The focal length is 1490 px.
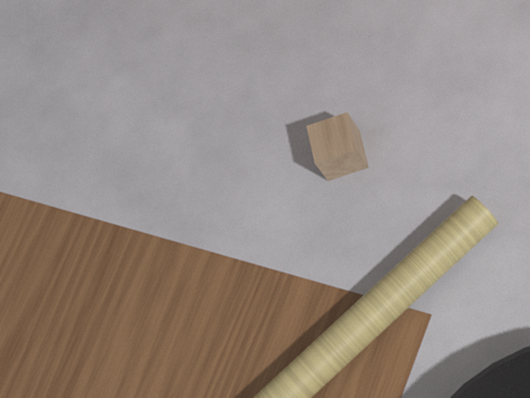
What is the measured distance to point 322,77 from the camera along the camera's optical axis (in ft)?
3.45

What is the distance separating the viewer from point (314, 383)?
0.94m

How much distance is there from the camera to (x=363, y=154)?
100.5cm

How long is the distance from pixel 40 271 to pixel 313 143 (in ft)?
0.73

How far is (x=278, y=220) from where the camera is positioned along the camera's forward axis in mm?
1019

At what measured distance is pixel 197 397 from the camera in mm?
986

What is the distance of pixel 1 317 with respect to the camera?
3.489 ft

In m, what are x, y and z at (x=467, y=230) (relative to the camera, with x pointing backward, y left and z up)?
(-0.941, -0.128, -0.020)

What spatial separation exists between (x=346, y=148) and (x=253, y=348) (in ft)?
0.48

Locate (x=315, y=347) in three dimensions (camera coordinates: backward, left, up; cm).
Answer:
(-94.3, -3.2, -9.4)

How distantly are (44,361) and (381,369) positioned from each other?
24.4 centimetres

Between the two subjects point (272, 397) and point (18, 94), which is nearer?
point (272, 397)

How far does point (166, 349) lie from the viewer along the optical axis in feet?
3.31

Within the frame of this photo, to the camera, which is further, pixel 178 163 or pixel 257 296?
pixel 178 163

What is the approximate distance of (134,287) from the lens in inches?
40.78

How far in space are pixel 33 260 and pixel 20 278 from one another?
1.6 cm

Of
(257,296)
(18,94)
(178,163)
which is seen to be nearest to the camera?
(257,296)
